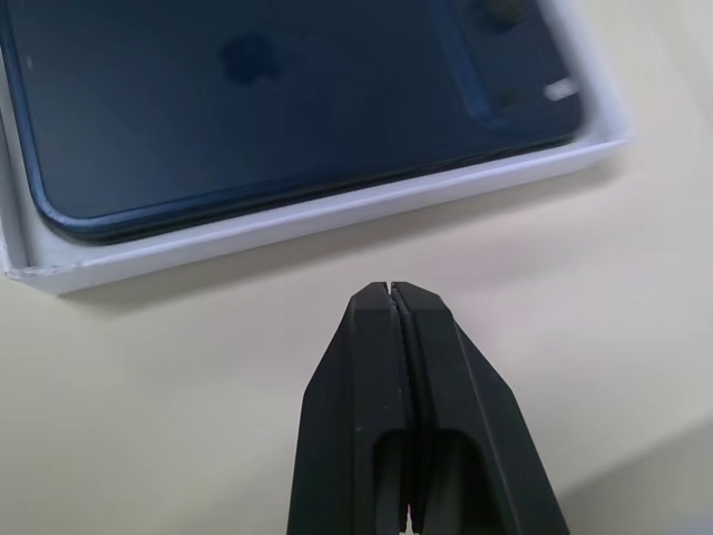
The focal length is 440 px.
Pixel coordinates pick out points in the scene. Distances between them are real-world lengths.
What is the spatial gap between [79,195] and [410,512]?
10.3cm

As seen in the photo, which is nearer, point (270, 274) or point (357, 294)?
point (357, 294)

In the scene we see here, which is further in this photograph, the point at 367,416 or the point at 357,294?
the point at 357,294

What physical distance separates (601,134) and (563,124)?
0.060 feet

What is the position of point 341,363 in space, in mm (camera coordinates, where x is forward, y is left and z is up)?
(69, 1, -15)

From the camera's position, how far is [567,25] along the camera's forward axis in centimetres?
16.6

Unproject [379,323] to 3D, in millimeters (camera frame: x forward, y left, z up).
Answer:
(74, -5, -10)

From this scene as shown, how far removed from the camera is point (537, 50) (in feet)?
0.516

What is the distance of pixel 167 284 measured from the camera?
114mm

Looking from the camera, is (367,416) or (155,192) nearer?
(367,416)

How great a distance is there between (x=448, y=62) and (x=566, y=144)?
52 mm

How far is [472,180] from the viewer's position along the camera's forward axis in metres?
0.137

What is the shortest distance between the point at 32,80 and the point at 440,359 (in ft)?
0.389

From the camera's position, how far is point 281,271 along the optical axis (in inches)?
4.78

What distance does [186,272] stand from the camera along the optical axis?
11.6 cm

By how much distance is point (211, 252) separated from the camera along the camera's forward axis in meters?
0.116

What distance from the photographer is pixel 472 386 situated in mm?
64

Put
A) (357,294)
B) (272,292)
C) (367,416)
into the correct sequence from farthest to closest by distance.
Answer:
(272,292)
(357,294)
(367,416)

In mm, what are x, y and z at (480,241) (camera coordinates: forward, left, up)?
(139, -41, 8)

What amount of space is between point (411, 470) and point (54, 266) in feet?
0.317

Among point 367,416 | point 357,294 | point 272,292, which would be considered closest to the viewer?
point 367,416

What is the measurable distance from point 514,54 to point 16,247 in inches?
6.41

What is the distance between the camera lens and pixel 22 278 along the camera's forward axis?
0.103 meters
